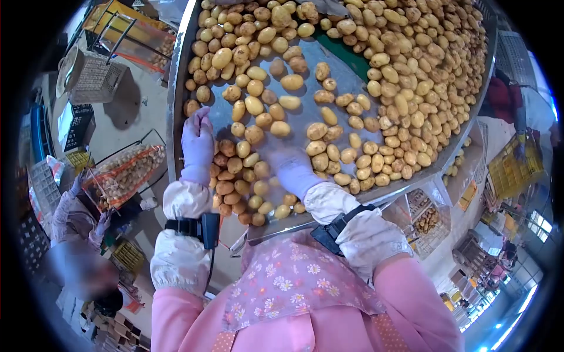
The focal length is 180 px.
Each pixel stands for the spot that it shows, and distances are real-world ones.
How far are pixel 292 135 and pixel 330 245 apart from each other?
0.933 feet

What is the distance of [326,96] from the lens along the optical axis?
15.56 inches

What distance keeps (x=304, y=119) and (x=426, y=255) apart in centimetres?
134.9

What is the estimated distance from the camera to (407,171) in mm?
460

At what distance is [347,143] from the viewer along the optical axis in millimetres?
480

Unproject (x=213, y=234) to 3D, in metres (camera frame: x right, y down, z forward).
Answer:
(-0.142, 0.089, 0.306)

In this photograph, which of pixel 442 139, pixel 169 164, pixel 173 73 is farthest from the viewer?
pixel 442 139

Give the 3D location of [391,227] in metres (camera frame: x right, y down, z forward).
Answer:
(0.191, 0.077, 0.294)

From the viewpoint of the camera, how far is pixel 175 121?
0.351 metres

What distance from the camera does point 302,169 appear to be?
0.378m

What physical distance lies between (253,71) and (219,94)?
0.361 feet

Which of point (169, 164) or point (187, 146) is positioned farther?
point (169, 164)

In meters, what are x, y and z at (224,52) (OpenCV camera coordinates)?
(-0.151, -0.307, 0.308)

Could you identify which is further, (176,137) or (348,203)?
(176,137)

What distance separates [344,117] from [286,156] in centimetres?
20.7

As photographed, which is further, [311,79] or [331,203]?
[311,79]

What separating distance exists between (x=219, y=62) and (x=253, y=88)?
0.361 ft

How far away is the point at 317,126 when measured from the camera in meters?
0.423

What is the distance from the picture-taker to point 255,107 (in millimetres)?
397

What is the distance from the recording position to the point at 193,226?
29.1 centimetres

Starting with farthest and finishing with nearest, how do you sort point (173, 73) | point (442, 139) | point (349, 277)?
point (442, 139)
point (173, 73)
point (349, 277)

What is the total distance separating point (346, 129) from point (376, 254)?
1.095ft

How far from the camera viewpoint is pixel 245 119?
1.398 feet
